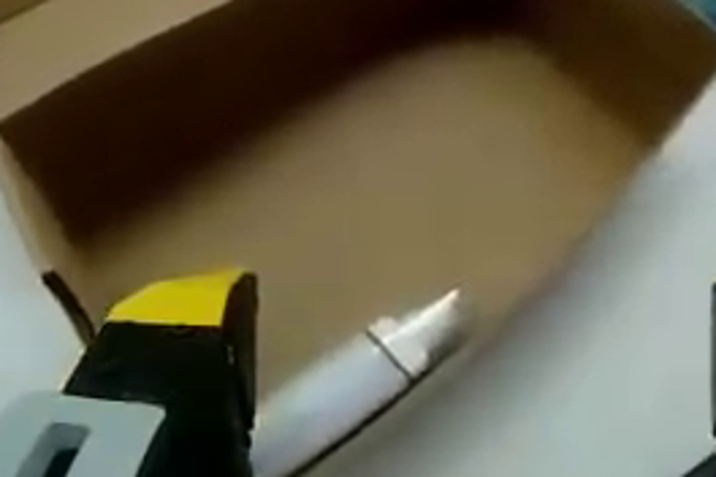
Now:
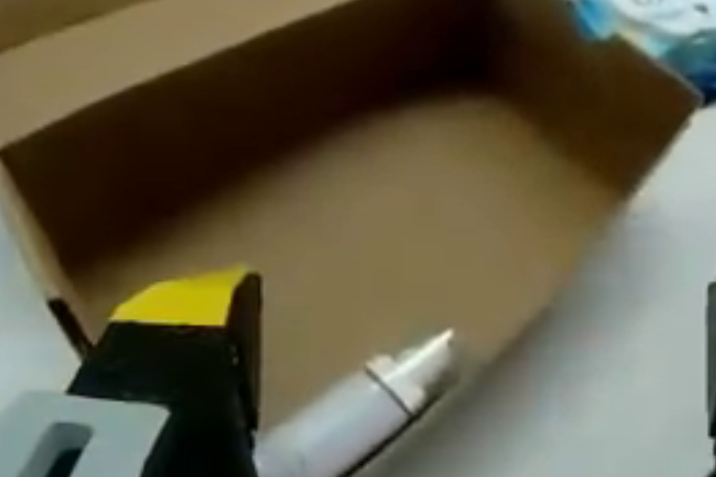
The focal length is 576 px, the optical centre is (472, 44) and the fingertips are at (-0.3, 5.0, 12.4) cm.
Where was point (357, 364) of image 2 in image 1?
[359, 327]
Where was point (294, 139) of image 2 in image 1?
[310, 88]
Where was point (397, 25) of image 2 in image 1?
out of view
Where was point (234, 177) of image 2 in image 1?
[248, 131]
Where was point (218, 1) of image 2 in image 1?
out of view
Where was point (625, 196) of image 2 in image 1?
[649, 148]
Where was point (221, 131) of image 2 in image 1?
[229, 86]
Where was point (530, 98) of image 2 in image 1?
[554, 38]
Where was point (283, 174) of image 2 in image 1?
[298, 125]
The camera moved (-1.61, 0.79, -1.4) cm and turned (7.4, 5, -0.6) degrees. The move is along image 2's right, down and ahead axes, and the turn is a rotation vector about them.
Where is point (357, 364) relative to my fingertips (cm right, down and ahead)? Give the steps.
Match in image 1: (359, 327)
Lens distortion: too large to triangulate
Estimated depth ≈ 21.5 cm
Right of the camera ≈ -4.9 cm
Down from the camera ≈ 13.7 cm
Offset = (right, down, depth) − fingertips = (-4.9, 13.7, 21.5) − (-0.3, 5.0, 12.4) = (-4.6, 8.7, 9.1) cm
Is that point where the fingertips would close? no
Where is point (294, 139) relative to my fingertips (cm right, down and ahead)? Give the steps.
Match in image 1: (310, 88)
Lens distortion: small
Corrected for the turn = (310, 88) rotated by (-7.4, -5, 0.6) degrees = (250, 164)
Shift in x = 250 − 294 = -44 px
Pixels from centre = 250 − 472 = -222 px
Depth = (focal length × move right − pixels from centre × move ahead) / shift = (576 × (-1.61) − (-222) × (-1.4)) / (-44) = (-927.36 − 310.8) / (-44) = -1238.16 / (-44) = 28.1 cm
Right of the camera ≈ -9.1 cm
Down from the camera ≈ 4.9 cm
Offset = (right, down, depth) − fingertips = (-9.1, 4.9, 28.1) − (-0.3, 5.0, 12.4) = (-8.8, -0.1, 15.7) cm
Is that point where the fingertips would close? no
